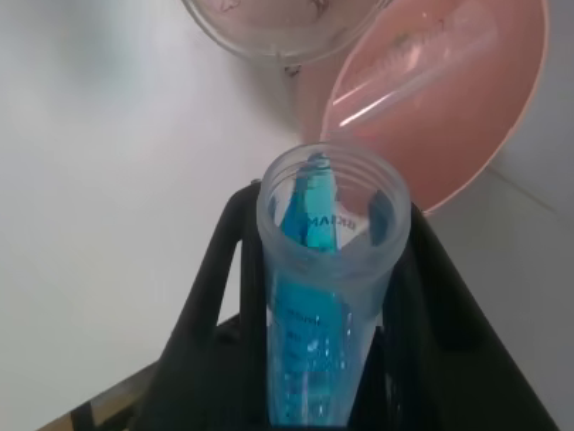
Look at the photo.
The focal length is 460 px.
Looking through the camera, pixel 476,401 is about 69 millimetres away.
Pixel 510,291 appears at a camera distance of 422 millimetres.
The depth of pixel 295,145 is 308 millimetres.
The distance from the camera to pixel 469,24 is 266 millimetres.
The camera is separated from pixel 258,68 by 262 millimetres.
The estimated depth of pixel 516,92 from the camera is 280 millimetres.
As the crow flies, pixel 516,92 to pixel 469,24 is 51 millimetres.
